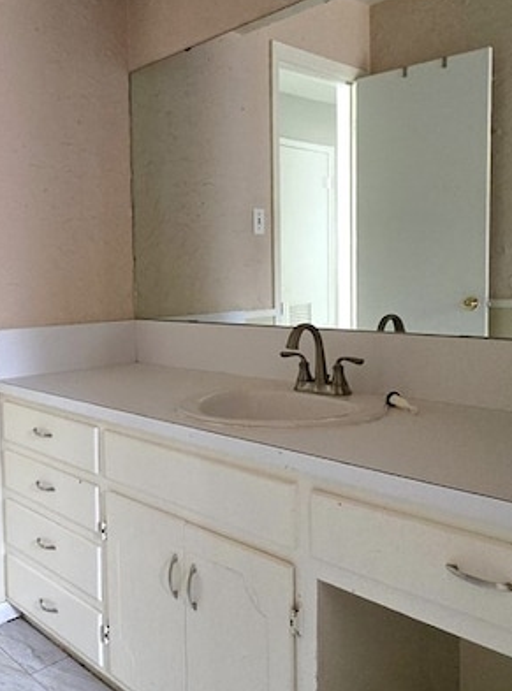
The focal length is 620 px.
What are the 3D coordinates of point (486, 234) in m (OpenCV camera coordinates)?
(0.51, -0.26, 1.46)

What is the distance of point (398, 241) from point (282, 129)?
506mm

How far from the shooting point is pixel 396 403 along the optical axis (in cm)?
141

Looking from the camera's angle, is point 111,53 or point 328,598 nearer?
point 328,598

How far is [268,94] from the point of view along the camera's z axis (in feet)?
5.92

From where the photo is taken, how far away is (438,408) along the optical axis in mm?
1438

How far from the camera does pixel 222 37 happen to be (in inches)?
73.2

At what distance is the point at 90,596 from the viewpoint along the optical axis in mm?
1601

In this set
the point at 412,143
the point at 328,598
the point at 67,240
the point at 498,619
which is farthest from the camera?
the point at 67,240

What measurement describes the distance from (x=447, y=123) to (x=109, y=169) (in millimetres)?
1174

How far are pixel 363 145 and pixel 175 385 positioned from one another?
0.82m

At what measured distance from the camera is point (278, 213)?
6.03 feet

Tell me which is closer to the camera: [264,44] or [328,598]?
[328,598]

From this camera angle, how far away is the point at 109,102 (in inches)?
83.5

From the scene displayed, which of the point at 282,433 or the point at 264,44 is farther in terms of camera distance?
the point at 264,44

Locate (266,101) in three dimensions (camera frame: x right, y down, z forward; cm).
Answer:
(2, -73, 181)

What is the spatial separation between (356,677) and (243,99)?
60.7 inches

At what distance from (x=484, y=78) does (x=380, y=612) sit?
3.82 feet

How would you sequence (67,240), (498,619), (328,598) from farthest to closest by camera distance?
(67,240)
(328,598)
(498,619)

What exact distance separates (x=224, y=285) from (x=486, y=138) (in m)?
0.88

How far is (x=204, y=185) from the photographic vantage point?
2039mm

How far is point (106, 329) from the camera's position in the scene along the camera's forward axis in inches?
85.1

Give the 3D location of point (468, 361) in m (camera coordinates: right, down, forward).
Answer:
(0.47, 0.03, 1.46)
